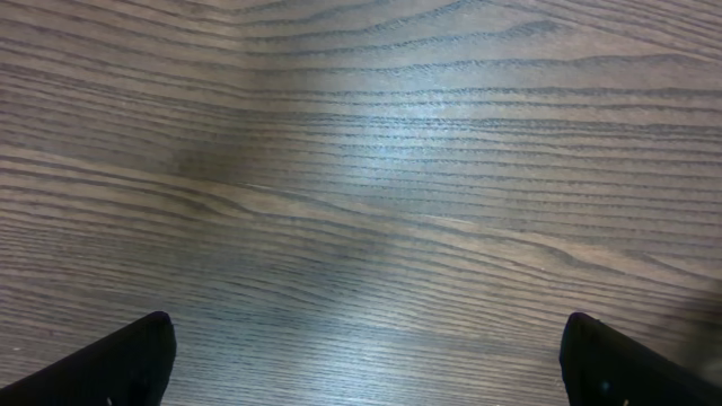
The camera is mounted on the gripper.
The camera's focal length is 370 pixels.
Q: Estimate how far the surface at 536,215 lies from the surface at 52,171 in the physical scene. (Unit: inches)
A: around 10.7 in
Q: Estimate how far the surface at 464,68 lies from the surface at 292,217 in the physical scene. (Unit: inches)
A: around 5.0 in
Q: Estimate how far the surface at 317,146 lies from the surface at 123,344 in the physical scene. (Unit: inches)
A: around 5.6 in
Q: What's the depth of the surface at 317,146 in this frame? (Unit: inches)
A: around 7.9 in
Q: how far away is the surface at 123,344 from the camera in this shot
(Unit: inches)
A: around 3.0 in
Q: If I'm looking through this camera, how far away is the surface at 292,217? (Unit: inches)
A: around 8.2 in
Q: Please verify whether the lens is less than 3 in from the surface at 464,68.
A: no
